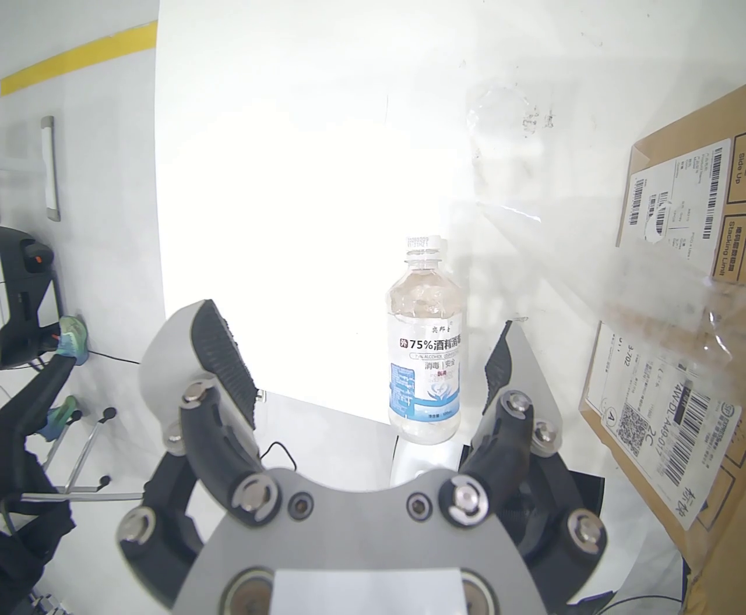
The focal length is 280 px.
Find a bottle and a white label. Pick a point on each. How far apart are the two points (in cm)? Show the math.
Bottle: at (426, 304), depth ~ 21.9 cm
White label: at (423, 346), depth ~ 22.1 cm
Difference in the image plane ~ 3.4 cm
Depth difference = 22.1 - 21.9 = 0.2 cm
Total distance = sqrt(difference in the image plane**2 + depth difference**2) = sqrt(3.4**2 + 0.2**2) = 3.4 cm
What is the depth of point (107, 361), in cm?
138.3
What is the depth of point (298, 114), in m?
0.266
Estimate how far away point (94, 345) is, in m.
1.386
